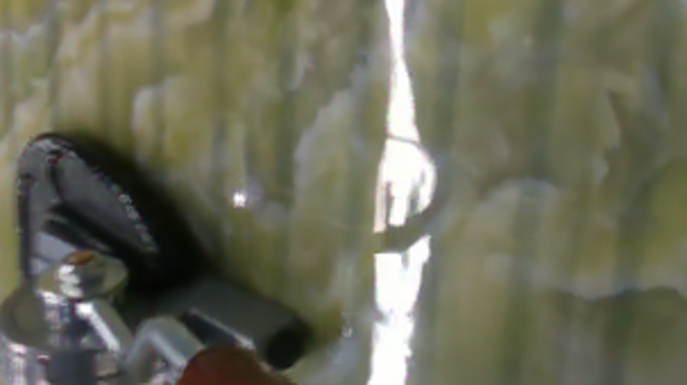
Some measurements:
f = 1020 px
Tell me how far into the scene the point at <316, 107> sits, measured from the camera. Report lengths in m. Around 0.412 meters.
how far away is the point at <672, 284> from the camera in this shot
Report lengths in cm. Maybe 32.2 centimeters.
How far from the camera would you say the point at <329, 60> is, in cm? Around 40.0 centimeters.
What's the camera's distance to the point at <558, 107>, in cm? Roughly 33.4 centimeters from the viewpoint.
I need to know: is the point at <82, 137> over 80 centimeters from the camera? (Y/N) N.
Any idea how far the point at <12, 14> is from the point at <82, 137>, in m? Roughly 0.075 meters.
